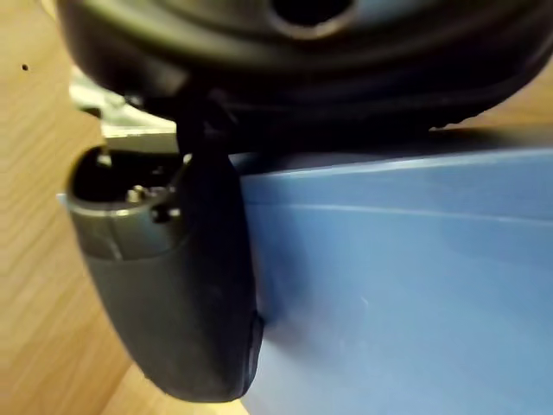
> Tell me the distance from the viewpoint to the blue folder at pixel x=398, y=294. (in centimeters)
~6.3cm
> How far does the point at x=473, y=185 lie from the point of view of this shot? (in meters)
~0.046m
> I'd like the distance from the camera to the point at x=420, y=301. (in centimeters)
~6.1cm
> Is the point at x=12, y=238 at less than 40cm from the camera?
yep
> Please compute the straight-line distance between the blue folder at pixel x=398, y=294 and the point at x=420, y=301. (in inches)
~0.2in
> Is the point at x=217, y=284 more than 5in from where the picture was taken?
nope
